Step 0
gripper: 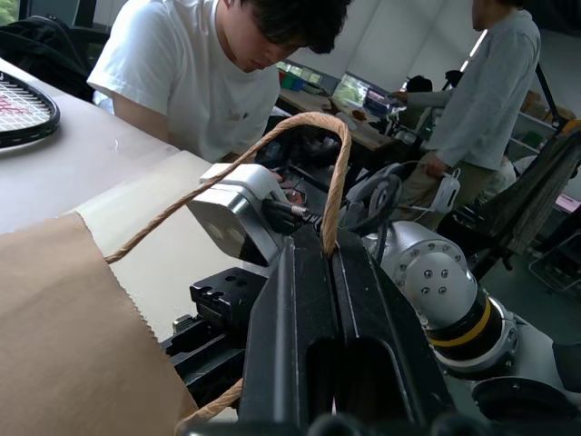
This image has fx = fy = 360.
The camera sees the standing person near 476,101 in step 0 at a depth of 118 cm.
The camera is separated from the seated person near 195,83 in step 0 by 71 cm.
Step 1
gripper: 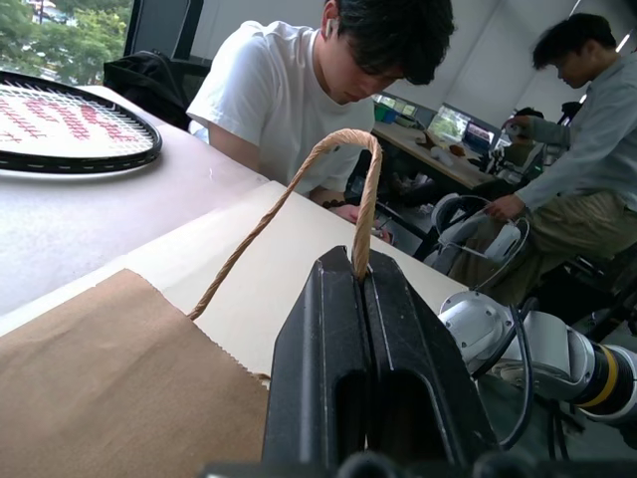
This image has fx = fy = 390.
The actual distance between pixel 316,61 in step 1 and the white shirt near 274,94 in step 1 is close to 10 cm.
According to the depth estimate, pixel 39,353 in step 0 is 10 cm from the camera.
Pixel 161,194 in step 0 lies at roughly 47 cm from the camera.
